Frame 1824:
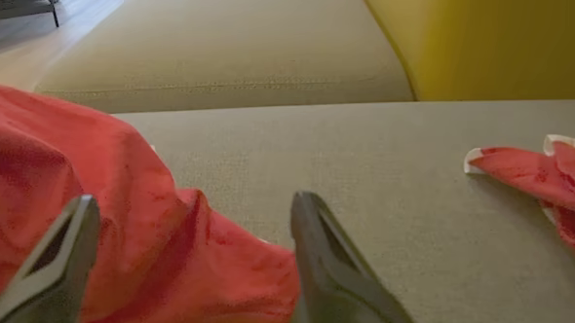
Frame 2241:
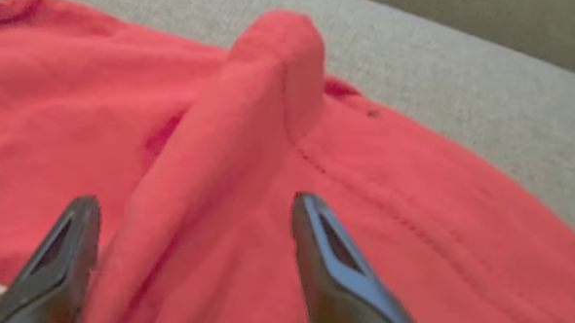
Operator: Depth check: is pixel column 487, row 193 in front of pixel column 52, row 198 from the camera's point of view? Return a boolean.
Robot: False
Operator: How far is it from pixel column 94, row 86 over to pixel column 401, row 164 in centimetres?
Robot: 11.8 cm
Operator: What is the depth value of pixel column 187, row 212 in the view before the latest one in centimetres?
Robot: 22.4 cm
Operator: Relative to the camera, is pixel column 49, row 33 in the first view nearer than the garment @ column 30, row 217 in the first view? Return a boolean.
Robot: False
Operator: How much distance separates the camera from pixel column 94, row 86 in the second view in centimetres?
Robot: 17.9 cm
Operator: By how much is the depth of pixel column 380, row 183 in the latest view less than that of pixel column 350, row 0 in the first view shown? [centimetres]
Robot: 73.0 cm
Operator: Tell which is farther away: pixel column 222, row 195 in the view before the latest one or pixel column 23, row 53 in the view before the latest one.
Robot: Pixel column 23, row 53 in the view before the latest one
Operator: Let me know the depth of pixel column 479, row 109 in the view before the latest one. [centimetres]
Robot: 44.2 cm
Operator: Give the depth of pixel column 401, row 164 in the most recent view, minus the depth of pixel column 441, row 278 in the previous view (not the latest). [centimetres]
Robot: -8.2 cm
